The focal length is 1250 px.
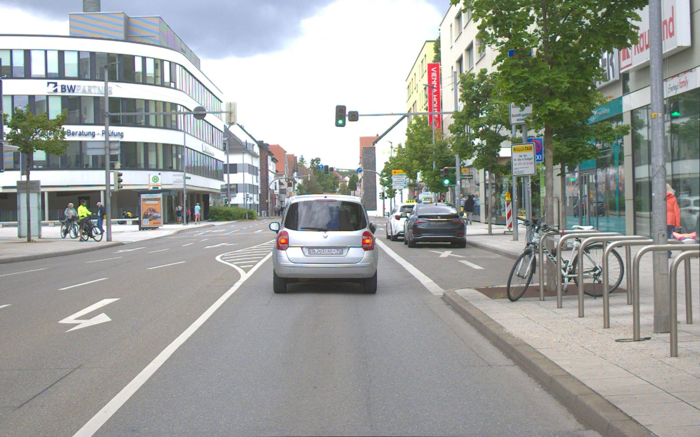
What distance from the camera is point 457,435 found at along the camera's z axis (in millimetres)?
8245

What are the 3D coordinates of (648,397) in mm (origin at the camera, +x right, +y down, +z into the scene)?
(2108, 1275, 8749)

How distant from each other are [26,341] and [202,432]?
5903 mm

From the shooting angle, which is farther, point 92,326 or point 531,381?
point 92,326

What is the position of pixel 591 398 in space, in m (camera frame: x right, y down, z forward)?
(1.72, 1.29, 8.81)

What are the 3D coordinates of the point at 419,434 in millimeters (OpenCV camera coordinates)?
(468, 1426, 8105)

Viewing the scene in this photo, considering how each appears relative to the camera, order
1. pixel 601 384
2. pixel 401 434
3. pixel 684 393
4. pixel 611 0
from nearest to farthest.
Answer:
1. pixel 401 434
2. pixel 684 393
3. pixel 601 384
4. pixel 611 0

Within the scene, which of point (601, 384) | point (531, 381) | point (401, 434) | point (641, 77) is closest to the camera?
point (401, 434)

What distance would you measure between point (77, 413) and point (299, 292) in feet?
37.3

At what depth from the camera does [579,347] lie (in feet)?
38.4

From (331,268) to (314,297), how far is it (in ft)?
1.92

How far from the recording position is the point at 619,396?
889 centimetres

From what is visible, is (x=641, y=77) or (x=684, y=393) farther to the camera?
(x=641, y=77)

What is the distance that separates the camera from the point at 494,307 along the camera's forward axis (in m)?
16.1

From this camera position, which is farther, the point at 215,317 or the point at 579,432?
the point at 215,317

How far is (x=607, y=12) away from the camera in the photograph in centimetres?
1725

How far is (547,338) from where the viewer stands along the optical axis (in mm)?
12504

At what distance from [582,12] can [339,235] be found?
484 centimetres

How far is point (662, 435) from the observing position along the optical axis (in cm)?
746

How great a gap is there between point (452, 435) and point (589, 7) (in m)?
9.99

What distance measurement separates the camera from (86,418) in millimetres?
8542

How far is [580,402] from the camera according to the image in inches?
348

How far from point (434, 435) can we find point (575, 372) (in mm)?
2333
